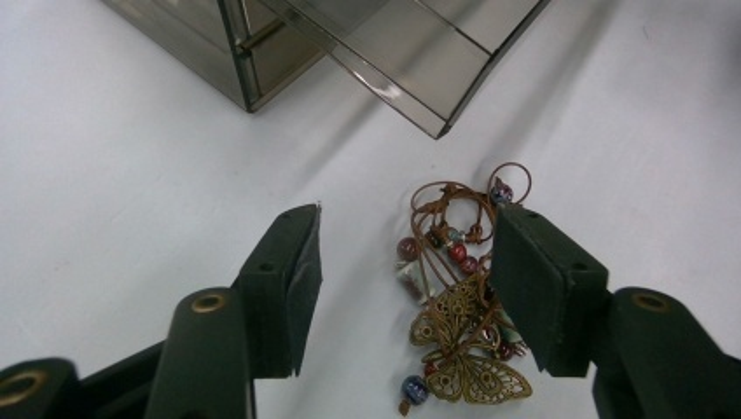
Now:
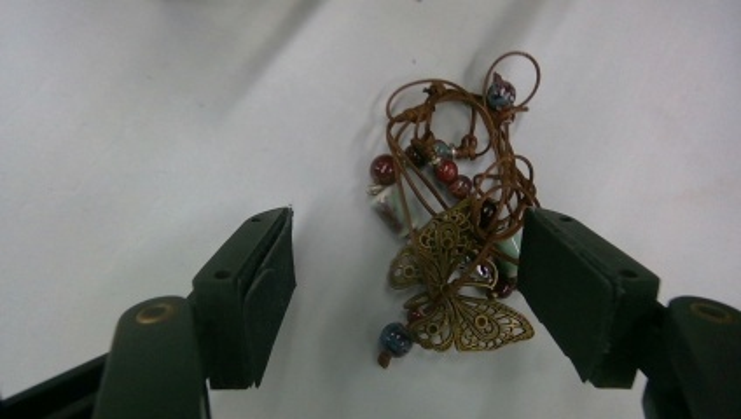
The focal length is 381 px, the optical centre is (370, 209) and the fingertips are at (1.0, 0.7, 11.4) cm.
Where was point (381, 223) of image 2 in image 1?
[405, 291]
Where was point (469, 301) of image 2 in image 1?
[476, 359]
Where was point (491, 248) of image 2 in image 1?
[494, 316]
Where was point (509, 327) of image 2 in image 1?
[510, 384]
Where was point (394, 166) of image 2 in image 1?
[416, 246]
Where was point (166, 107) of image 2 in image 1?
[245, 194]
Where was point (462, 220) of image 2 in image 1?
[470, 292]
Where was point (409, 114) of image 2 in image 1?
[429, 207]
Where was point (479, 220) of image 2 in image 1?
[484, 293]
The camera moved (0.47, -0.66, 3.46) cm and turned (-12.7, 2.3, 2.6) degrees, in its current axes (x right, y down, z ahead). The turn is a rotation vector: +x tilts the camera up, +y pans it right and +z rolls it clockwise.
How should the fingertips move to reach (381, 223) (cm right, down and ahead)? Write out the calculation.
In image 1: (405, 291)
Lens distortion: small
Without the rotation = (405, 291) rotated by (12.7, -2.3, -2.6) degrees = (391, 204)
Disparity in y = 204 - 223 = -19 px
Pixels from centre = 204 - 209 = -5 px
Depth = (focal length · move down - pixels from centre · move ahead) / disparity = (381 · (-0.66) - (-5) · 3.46) / (-19) = (-251.46 - (-17.3)) / (-19) = -234.16 / (-19) = 12.3 cm
Right of the camera = (x - centre x) · depth / focal length = (381 - 370) · 12.3 / 381 = 0.4 cm
Down from the camera = (y - centre y) · depth / focal length = (223 - 209) · 12.3 / 381 = 0.5 cm
From the fingertips = (right, down, depth) - fingertips = (0.4, 0.5, 12.3) - (1.0, 0.7, 11.4) = (-0.6, -0.2, 0.9) cm
If I closed now, would that point be between the fingertips? maybe
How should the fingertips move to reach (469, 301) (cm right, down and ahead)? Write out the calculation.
In image 1: (476, 359)
Lens distortion: small
Without the rotation = (476, 359) rotated by (12.7, -2.3, -2.6) degrees = (459, 263)
Disparity in y = 263 - 301 = -38 px
Pixels from centre = 263 - 209 = 54 px
Depth = (focal length · move down - pixels from centre · move ahead) / disparity = (381 · (-0.66) - 54 · 3.46) / (-38) = (-251.46 - 186.84) / (-38) = -438.3 / (-38) = 11.5 cm
Right of the camera = (x - centre x) · depth / focal length = (469 - 370) · 11.5 / 381 = 3.0 cm
Down from the camera = (y - centre y) · depth / focal length = (301 - 209) · 11.5 / 381 = 2.8 cm
From the fingertips = (right, down, depth) - fingertips = (3.0, 2.8, 11.5) - (1.0, 0.7, 11.4) = (2.0, 2.1, 0.1) cm
If I closed now, would that point be between the fingertips? no
